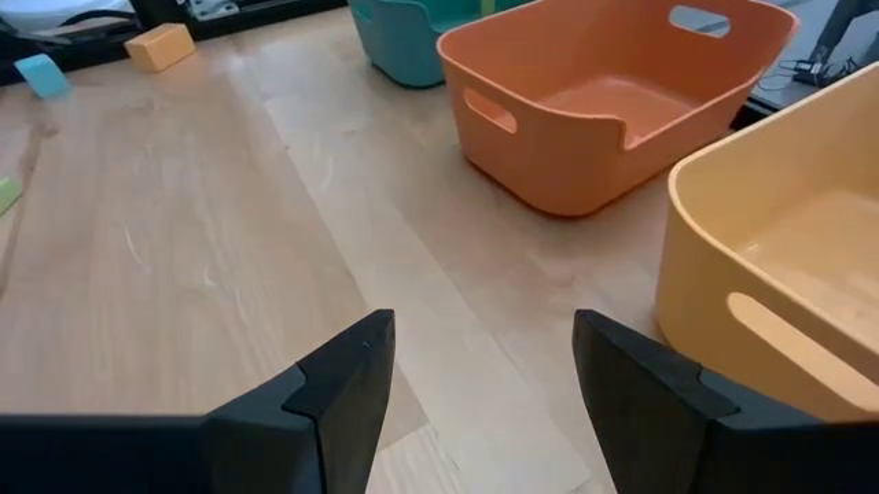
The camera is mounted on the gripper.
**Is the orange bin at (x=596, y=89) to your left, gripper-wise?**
nope

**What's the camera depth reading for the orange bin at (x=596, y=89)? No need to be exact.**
378 mm

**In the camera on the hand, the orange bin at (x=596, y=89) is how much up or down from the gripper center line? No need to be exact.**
up: 51 mm

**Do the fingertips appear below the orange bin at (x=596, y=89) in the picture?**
yep

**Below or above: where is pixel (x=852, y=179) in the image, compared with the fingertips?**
above

